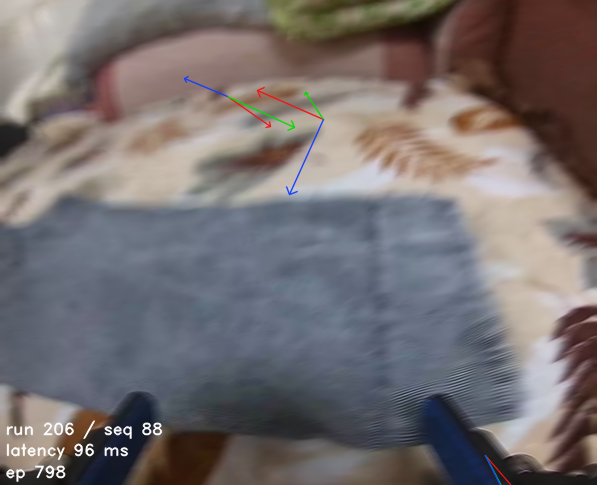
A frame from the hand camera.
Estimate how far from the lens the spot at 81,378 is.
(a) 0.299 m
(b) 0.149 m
(b)
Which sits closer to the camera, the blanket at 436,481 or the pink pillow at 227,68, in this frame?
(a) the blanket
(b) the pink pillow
(a)
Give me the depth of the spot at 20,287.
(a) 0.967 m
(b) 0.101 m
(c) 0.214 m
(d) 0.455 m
(c)
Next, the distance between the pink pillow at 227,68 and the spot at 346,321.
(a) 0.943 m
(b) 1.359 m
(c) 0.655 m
(c)
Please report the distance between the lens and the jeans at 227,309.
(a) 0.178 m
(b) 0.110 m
(a)
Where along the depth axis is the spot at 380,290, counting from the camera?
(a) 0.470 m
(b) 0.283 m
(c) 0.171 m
(c)
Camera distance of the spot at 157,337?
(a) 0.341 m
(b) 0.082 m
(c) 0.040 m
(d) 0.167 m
(d)
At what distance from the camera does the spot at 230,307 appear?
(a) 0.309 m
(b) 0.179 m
(b)
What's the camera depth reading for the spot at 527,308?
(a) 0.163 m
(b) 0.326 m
(a)
